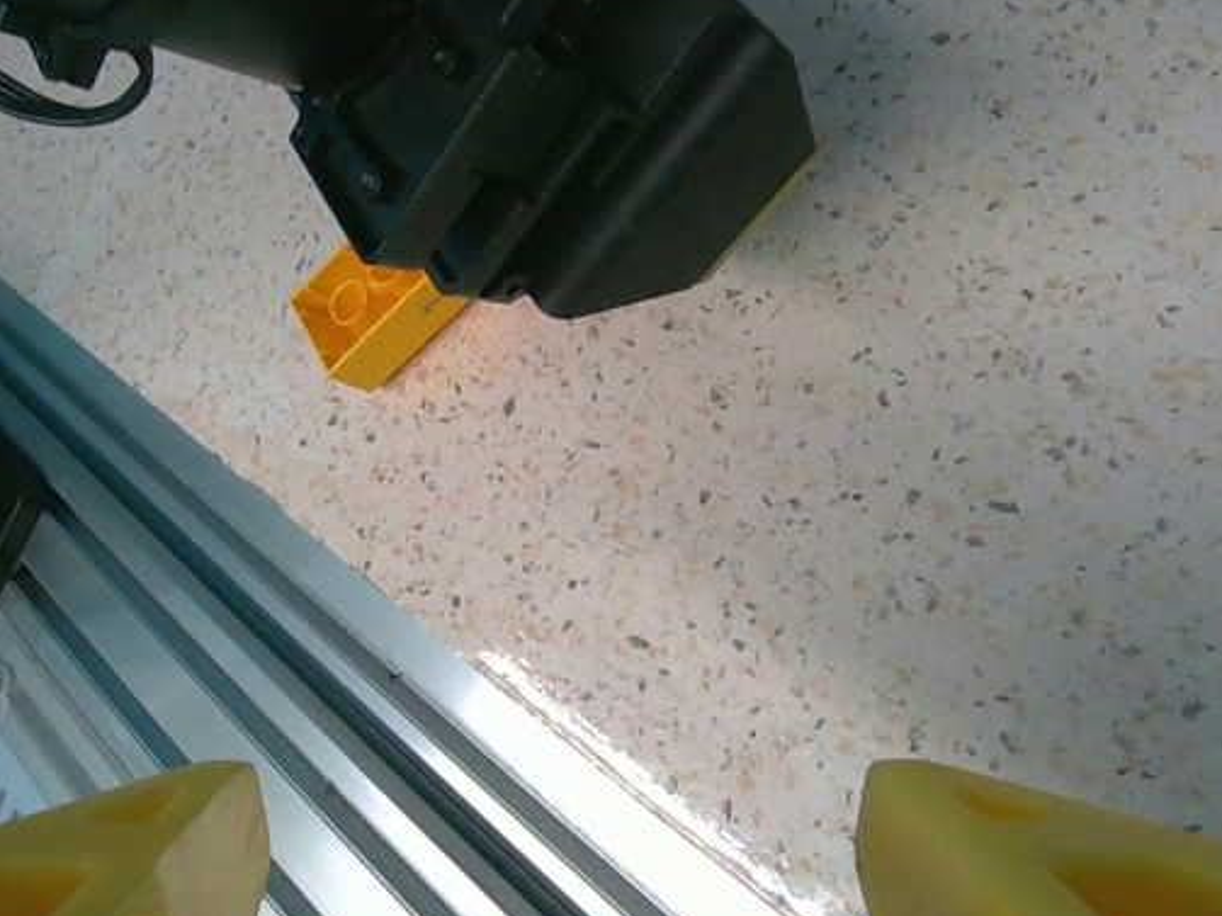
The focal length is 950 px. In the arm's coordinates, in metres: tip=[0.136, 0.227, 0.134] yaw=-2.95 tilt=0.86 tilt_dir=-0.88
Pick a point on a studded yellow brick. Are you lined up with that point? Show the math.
Studded yellow brick: at (368, 314)
Where the gripper would land if it went straight down: (850, 757)
Gap right in the image ≈ -0.115 m
Gap up in the image ≈ 0.117 m
Image right, in the arm's axes = (cos(yaw), sin(yaw)) = (cos(-2.95), sin(-2.95)) = (-0.982, -0.190)
Image up, in the arm's axes = (-sin(yaw), cos(yaw)) = (0.190, -0.982)
Move = gap right × image right + gap up × image up = -0.115 × (-0.982, -0.190) + 0.117 × (0.190, -0.982) = (0.135, -0.093) m
New position = tip + move = (0.136, 0.227) + (0.135, -0.093) = (0.271, 0.134) m
Length of the move = √(0.135² + (-0.093)²) = 0.164 m
Lined up (within 0.02 m)? 0.164 ≥ 0.02, so no
